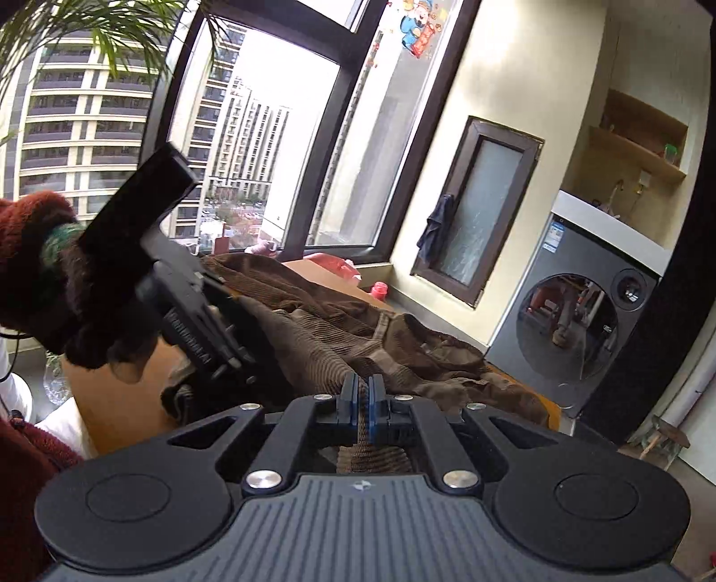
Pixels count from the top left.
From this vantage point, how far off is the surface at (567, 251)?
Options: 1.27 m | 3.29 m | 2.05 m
1.27 m
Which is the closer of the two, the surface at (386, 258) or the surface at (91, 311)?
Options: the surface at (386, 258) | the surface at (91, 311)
the surface at (91, 311)
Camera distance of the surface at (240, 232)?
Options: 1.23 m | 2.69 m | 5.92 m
1.23 m
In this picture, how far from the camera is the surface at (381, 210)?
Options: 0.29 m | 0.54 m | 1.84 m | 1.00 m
1.84 m
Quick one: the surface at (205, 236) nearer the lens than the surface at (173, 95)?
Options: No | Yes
No
